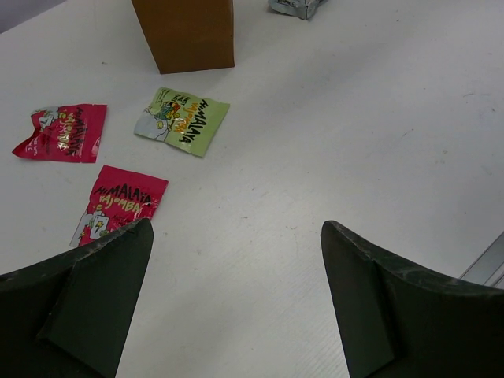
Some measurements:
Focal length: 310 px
**Question:** Checking: how far is the green packet located at [183, 120] from my camera right now (inches)?
**Answer:** 16.1 inches

**Question:** The green packet located at [183, 120] less wide than 7 inches? True or false?
**Answer:** true

**Question:** How far is the green packet located at [183, 120] to the red packet located at [67, 134] (inches)?
**Answer:** 6.1 inches

**Question:** How far back from the lens is the red packet located at [67, 134] (inches)?
**Answer:** 16.1 inches

